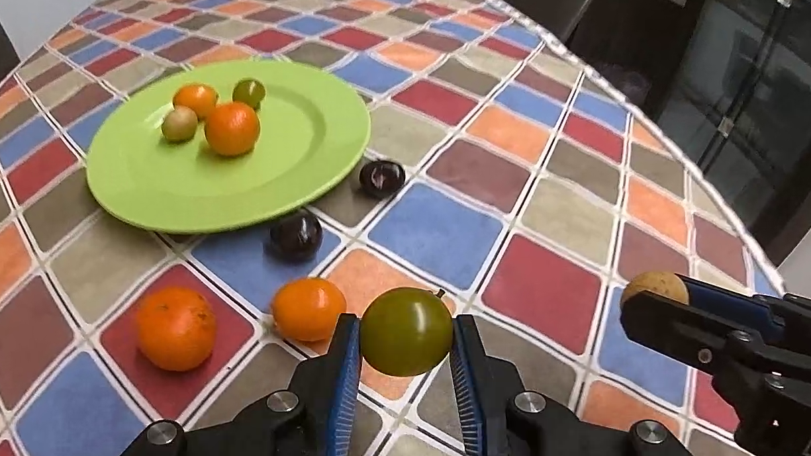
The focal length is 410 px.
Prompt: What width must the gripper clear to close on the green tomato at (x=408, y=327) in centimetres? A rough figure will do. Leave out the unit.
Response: 3

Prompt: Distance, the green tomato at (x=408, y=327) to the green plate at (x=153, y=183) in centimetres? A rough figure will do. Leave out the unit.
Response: 21

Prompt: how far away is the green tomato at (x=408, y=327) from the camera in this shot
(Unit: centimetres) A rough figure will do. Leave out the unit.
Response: 11

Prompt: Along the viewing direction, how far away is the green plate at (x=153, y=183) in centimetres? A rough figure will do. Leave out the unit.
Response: 23

